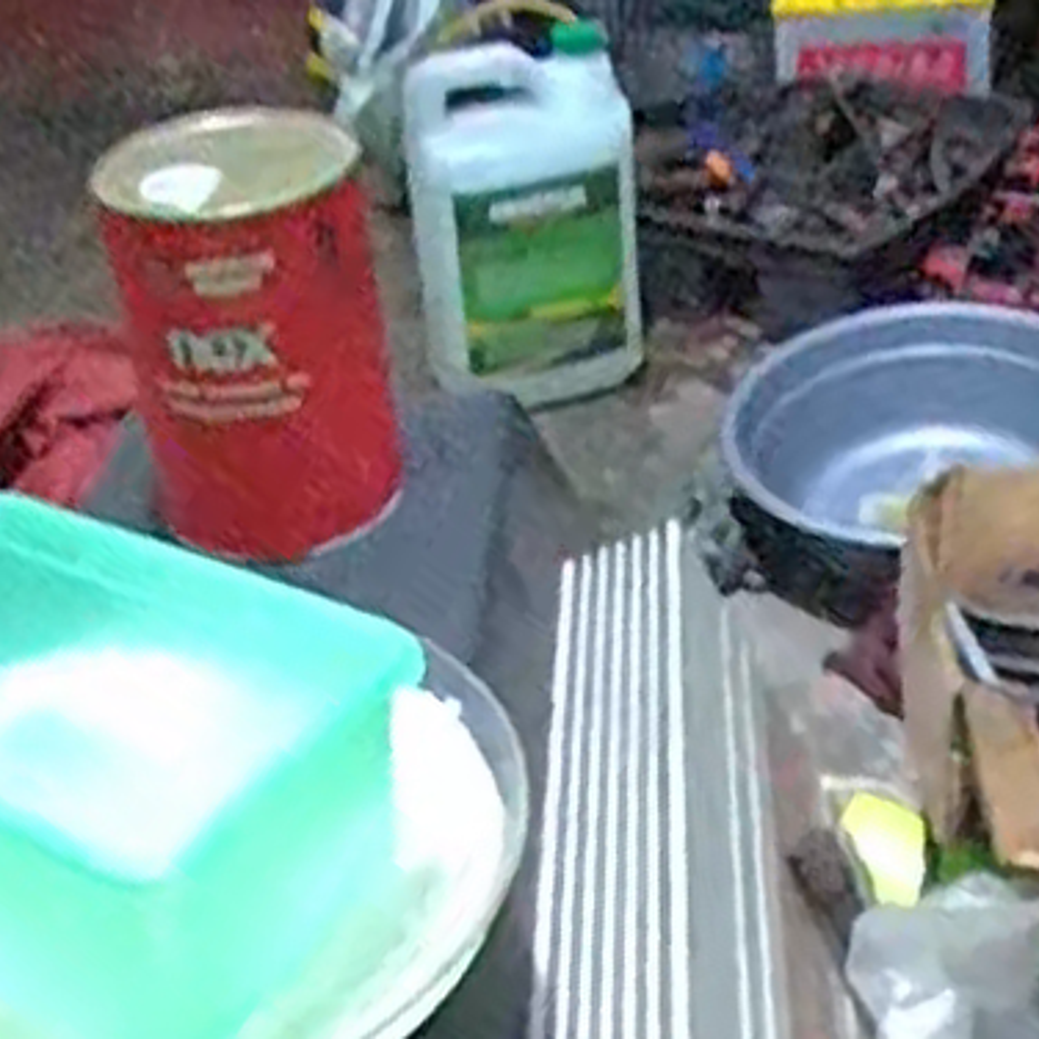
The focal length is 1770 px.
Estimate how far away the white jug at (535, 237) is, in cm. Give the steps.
Edges: (498, 41), (547, 406)
Actual span: about 31.4 cm
Apparent span = sqrt((547 - 498)^2 + (406 - 41)^2) = 368 px
Distance from the camera = focal length * actual span / apparent span = 1770 * 31.4 / 368 = 151.0 cm
